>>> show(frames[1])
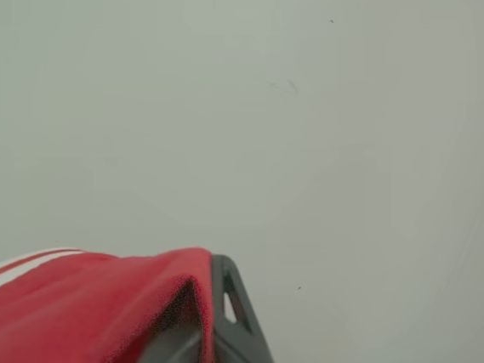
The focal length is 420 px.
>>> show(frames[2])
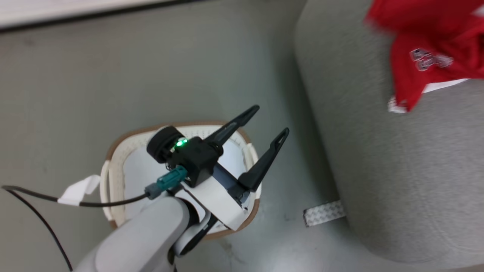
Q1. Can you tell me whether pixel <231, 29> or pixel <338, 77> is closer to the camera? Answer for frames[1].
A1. pixel <231, 29>

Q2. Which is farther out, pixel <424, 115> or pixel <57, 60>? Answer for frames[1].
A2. pixel <424, 115>

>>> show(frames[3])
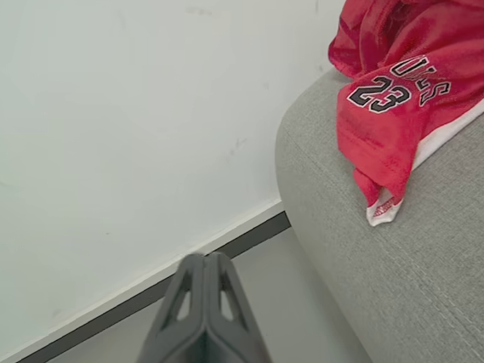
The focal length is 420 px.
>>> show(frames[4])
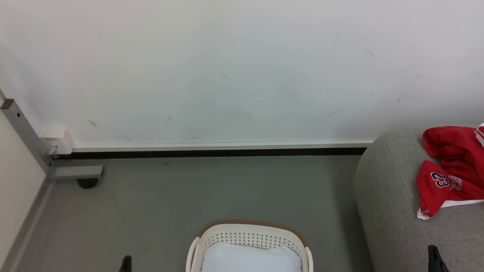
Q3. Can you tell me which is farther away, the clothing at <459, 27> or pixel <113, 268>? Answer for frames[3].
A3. pixel <113, 268>

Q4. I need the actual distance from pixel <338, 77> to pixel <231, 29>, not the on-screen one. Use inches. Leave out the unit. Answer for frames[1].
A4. 5.4

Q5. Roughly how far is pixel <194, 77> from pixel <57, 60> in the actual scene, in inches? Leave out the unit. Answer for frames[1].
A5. 5.0

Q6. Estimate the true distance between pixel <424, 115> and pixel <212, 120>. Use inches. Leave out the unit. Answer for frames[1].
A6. 11.9

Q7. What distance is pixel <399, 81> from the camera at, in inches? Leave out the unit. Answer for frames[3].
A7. 12.3

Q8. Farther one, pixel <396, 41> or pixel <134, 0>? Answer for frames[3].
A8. pixel <134, 0>

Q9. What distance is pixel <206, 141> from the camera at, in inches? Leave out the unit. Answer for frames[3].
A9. 29.3

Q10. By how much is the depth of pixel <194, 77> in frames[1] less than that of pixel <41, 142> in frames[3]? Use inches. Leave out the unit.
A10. 10.1

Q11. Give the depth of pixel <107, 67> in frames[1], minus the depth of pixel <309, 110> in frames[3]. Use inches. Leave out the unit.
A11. -2.4

